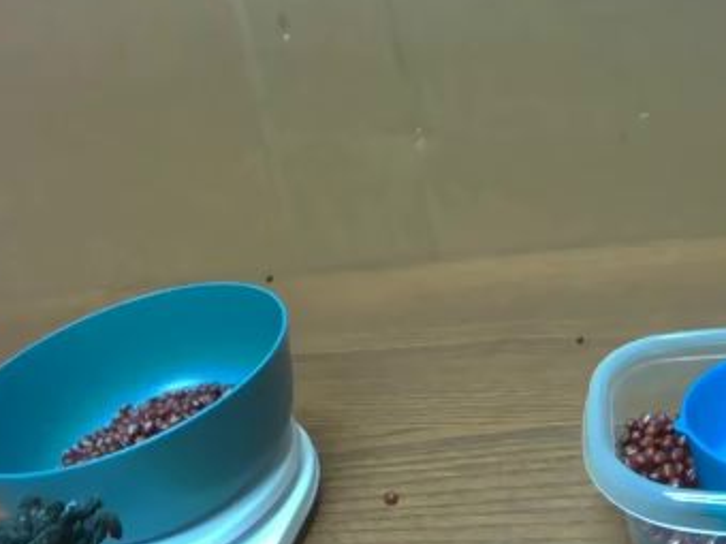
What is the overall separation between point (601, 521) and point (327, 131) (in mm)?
424

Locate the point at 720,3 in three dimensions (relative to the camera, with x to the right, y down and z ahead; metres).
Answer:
(0.266, -0.201, 0.492)

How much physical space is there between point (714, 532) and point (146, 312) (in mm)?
334

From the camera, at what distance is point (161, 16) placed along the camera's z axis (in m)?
0.634

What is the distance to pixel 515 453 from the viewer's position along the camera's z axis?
0.377 m

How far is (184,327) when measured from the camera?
0.438m

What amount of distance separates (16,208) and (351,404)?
0.502 m

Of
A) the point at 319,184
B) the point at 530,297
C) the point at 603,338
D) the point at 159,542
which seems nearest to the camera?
the point at 159,542

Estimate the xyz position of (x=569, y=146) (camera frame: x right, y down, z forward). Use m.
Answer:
(0.174, -0.106, 0.570)

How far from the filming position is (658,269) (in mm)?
533

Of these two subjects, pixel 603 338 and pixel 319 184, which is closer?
pixel 603 338

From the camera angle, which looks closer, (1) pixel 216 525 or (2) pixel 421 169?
(1) pixel 216 525

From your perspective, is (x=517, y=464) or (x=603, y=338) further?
(x=603, y=338)

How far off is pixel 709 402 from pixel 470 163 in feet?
1.167

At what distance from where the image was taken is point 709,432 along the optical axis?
283mm

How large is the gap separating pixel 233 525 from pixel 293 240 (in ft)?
1.281

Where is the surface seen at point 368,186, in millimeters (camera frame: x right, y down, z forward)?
(7, -78, 643)

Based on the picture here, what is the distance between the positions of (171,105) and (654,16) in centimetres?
43.0

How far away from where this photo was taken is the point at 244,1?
60.5 centimetres

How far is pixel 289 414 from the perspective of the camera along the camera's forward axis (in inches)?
14.24

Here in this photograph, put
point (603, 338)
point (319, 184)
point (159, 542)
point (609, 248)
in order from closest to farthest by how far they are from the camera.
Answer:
point (159, 542) → point (603, 338) → point (609, 248) → point (319, 184)

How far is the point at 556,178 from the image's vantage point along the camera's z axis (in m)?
0.585

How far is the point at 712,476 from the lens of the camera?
0.821 ft
